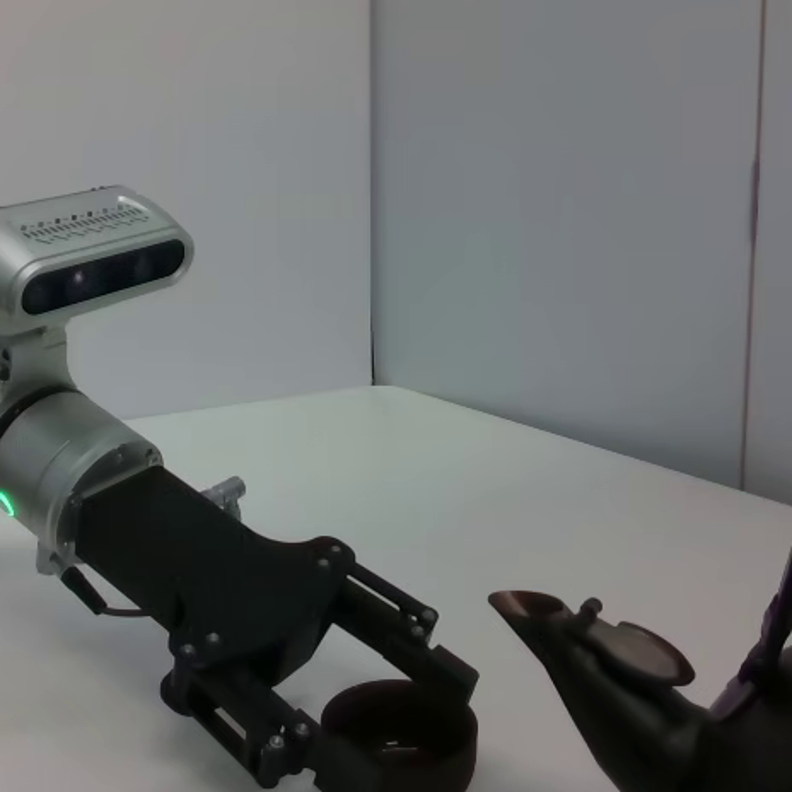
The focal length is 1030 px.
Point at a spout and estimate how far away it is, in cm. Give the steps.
Location: (615, 675)
Edges: (568, 705), (662, 642)
Size in the image = √((662 - 568)² + (705 - 642)²) = 113 px
True size ≈ 2.9 cm
Distance = focal length × true size / size in the image = 1030 × 2.9 / 113 = 26.4 cm
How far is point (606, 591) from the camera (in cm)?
51.2
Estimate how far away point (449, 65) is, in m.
0.856
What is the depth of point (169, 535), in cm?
36.1
